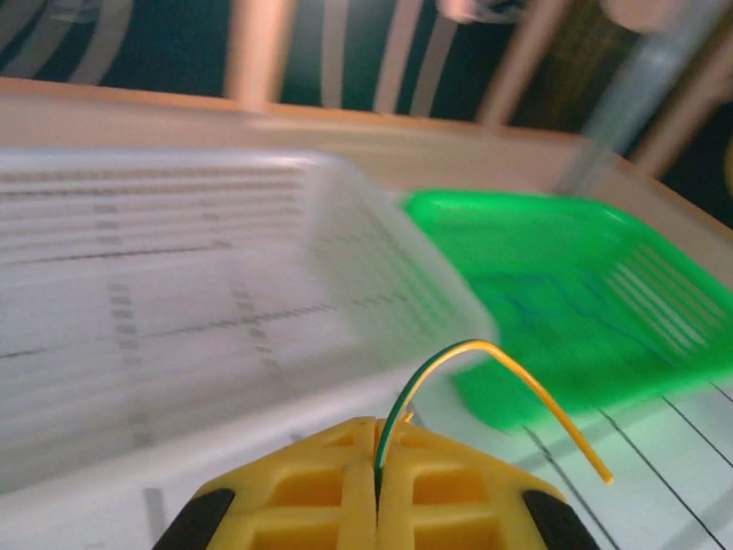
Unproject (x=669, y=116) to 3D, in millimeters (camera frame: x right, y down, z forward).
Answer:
(472, -249, 693)

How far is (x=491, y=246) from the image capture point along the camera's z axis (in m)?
0.54

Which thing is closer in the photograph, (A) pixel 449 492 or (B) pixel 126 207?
(A) pixel 449 492

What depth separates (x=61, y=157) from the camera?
0.33 metres

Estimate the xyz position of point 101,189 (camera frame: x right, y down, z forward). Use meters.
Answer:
(-0.206, -0.069, 0.353)

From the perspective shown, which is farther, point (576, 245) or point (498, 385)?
point (576, 245)

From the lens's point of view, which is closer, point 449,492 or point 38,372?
point 449,492

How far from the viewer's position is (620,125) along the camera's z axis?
739mm

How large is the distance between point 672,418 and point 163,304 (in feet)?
1.69

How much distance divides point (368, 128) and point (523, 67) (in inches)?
9.31

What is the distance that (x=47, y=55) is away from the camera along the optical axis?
37.1 centimetres

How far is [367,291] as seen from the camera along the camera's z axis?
0.41 metres

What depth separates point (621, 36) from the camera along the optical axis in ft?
2.11

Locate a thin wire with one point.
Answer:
(481, 342)

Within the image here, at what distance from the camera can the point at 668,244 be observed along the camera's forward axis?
55.8 centimetres

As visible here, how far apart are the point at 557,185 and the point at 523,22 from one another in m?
0.35

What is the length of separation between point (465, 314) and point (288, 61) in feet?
1.04

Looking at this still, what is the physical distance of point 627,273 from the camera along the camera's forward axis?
1.931ft
